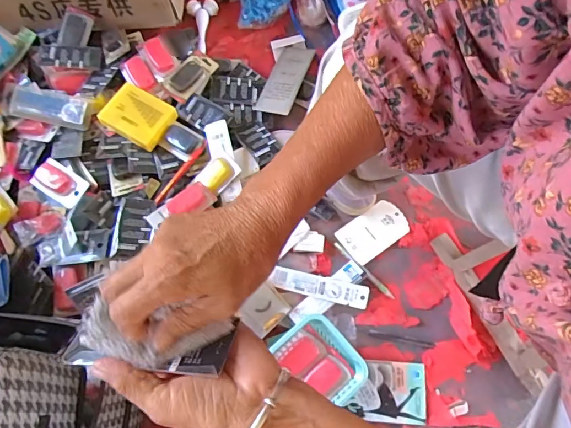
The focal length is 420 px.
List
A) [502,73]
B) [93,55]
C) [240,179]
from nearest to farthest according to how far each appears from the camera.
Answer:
[502,73] < [240,179] < [93,55]

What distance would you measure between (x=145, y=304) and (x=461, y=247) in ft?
2.06

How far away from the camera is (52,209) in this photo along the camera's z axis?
744 millimetres

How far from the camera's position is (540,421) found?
335 mm

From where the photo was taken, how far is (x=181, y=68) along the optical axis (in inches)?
31.27

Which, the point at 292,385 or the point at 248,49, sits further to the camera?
the point at 248,49

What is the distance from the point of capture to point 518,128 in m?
0.27

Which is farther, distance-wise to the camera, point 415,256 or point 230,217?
point 415,256

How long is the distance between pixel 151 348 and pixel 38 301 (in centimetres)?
51.3

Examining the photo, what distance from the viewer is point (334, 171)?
0.973 feet

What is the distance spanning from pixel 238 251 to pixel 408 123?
14.4 centimetres

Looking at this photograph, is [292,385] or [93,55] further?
[93,55]

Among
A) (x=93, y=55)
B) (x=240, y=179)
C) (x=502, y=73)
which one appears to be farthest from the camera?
(x=93, y=55)

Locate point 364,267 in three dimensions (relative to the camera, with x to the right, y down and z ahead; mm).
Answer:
(137, 92, 742)

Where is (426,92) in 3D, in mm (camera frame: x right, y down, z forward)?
(95, -82, 286)

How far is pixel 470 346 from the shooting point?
2.236 ft

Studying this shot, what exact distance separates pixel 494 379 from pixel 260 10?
817 millimetres

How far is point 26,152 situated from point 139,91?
0.794 ft

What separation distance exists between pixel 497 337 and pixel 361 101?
56.5 centimetres

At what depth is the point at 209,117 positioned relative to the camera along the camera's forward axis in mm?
787

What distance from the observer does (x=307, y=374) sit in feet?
2.15

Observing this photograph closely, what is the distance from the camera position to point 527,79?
24.4 centimetres

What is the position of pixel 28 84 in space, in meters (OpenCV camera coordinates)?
(-0.491, -0.248, 0.805)
